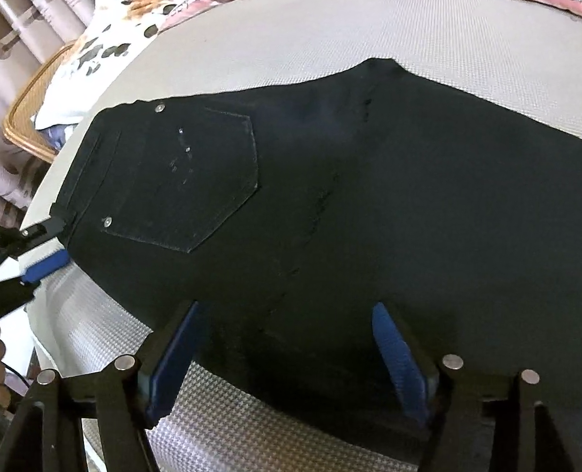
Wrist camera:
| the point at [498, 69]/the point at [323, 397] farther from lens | the point at [498, 69] |
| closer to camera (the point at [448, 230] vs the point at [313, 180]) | the point at [448, 230] |
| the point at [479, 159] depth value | 15 cm |
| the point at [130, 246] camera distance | 21 cm |
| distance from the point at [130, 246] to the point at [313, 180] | 15 cm |
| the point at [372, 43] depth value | 23 cm |
